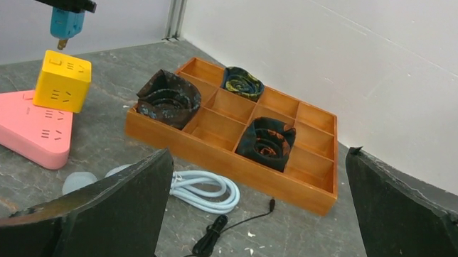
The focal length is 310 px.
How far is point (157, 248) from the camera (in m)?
0.36
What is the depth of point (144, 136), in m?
0.48
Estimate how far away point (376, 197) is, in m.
0.11
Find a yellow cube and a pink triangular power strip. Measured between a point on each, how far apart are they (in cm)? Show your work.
Yellow cube: pixel (65, 73), depth: about 41.6 cm
Pink triangular power strip: pixel (30, 128), depth: about 38.9 cm
Offset across the image: about 7.9 cm
Depth offset = 41.6 - 38.9 = 2.7 cm
Total distance = sqrt(offset across the image^2 + depth offset^2) = sqrt(7.9^2 + 2.7^2) = 8.3 cm
